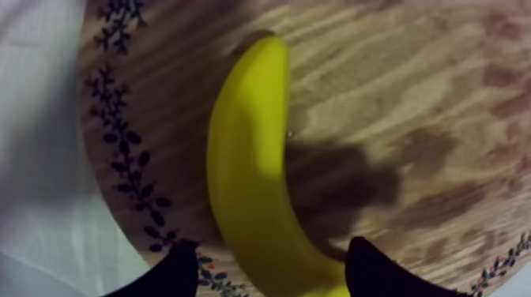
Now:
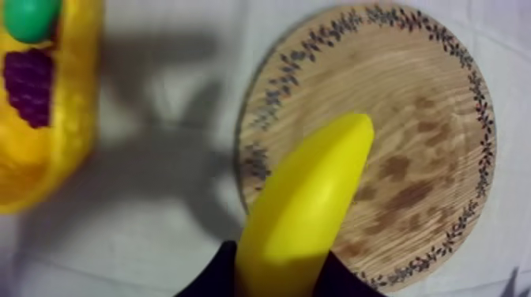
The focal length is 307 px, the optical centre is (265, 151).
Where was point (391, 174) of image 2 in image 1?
[411, 165]
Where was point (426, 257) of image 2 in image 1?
out of view
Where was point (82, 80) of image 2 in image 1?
out of view
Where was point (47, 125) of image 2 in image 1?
out of view
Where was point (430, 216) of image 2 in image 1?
[465, 242]
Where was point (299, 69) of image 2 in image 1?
out of view
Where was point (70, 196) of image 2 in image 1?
out of view
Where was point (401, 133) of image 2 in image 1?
[447, 81]
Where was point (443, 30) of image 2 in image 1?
out of view
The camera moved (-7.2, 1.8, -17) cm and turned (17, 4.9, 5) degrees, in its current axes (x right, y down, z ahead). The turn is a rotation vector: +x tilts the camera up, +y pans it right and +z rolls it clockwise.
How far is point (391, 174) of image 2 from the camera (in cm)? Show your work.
Same point in image 1: (411, 165)
Lens distortion: too large to triangulate
Depth ~ 30.9 cm
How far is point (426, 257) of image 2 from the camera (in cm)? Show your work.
Same point in image 1: out of view, so can't triangulate
Depth ~ 31.5 cm
